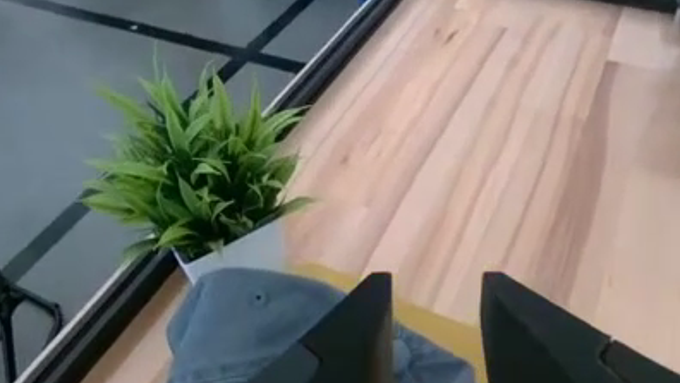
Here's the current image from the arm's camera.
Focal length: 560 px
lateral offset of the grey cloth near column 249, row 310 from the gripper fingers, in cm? left 7.3 cm
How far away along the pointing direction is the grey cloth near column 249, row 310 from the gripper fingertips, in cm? 12.2 cm
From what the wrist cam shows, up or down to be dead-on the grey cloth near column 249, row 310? down
